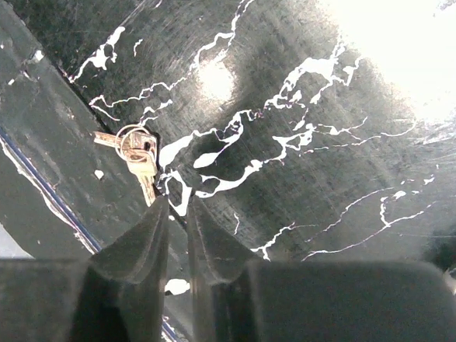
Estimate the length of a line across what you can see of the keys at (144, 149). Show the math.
Physical span: about 2.4 cm
Opposite edges: (126, 165), (157, 139)
Span in pixels = sqrt((157 - 126)^2 + (165 - 139)^2) = 40 px
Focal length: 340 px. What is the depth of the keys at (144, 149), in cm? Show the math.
Distance = focal length * physical span / span in pixels = 340 * 2.4 / 40 = 20.4 cm
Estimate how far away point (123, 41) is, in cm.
17.5
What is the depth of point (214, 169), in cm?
18.5
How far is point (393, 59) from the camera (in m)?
0.144
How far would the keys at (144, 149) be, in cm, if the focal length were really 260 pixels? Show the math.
Distance = focal length * physical span / span in pixels = 260 * 2.4 / 40 = 15.6 cm
